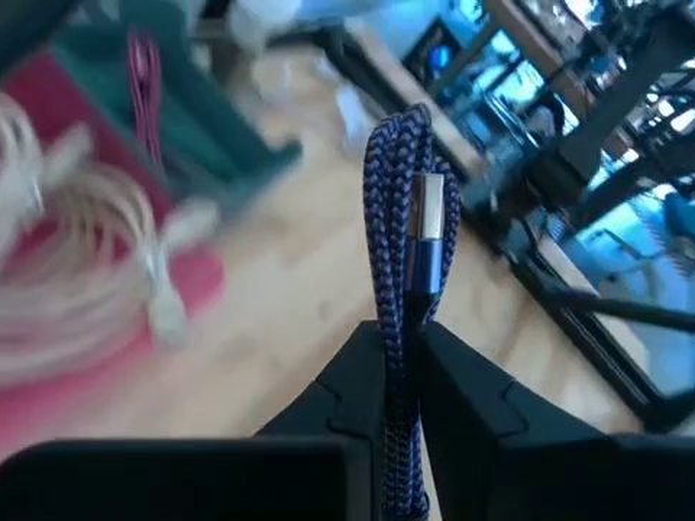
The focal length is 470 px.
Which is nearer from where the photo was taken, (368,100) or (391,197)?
(391,197)

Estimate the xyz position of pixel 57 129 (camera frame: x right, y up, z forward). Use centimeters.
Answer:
(-20.1, 9.1, 32.9)

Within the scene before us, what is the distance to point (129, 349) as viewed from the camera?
0.31 meters

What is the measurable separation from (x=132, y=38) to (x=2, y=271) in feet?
0.78

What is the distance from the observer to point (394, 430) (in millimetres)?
92

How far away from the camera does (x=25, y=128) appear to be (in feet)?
0.96

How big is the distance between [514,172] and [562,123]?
2.33 m

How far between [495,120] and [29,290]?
2631mm

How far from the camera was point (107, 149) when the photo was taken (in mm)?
312

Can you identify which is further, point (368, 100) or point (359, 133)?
point (368, 100)

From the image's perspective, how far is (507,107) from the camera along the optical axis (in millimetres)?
2700

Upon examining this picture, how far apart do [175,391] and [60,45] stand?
29.3 cm

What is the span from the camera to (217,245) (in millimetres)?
400

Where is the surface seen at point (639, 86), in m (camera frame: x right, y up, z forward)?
(0.364, 0.218, 0.573)

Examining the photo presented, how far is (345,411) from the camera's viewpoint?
65mm

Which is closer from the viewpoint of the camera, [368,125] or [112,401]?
[112,401]

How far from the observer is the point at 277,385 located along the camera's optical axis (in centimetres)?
36.3

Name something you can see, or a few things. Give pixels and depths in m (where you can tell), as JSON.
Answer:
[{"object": "metal plug", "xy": [433, 230], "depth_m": 0.096}, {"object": "dark blue braided USB cable", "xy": [397, 203]}]
